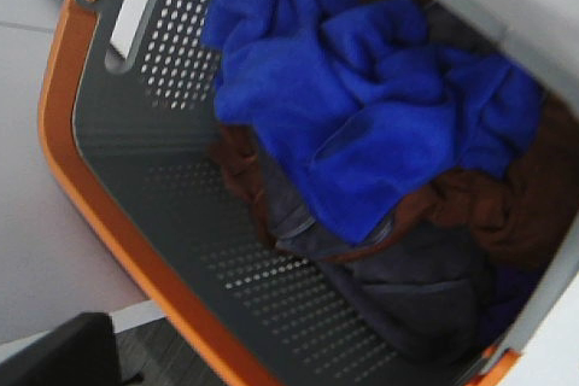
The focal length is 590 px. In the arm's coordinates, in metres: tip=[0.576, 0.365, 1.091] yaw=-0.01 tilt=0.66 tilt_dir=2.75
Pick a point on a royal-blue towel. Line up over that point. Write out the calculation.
Royal-blue towel: at (367, 103)
Going straight down, the gripper lands at: (568, 234)
Gap right in the picture: about -0.159 m
Gap up in the picture: about 0.056 m
Picture right, in the arm's axes = (cos(yaw), sin(yaw)) = (cos(-0.01), sin(-0.01)) = (1.000, -0.010)
Picture up, in the arm's axes = (-sin(yaw), cos(yaw)) = (0.010, 1.000)
Move = gap right * picture right + gap up * picture up = -0.159 * (1.000, -0.010) + 0.056 * (0.010, 1.000) = (-0.158, 0.058) m
New position = tip + move = (0.576, 0.365) + (-0.158, 0.058) = (0.418, 0.423) m
Length of the move = sqrt((-0.158)^2 + 0.058^2) = 0.168 m
Lined up before moving (within 0.02 m)? 0.168 >= 0.02, so no
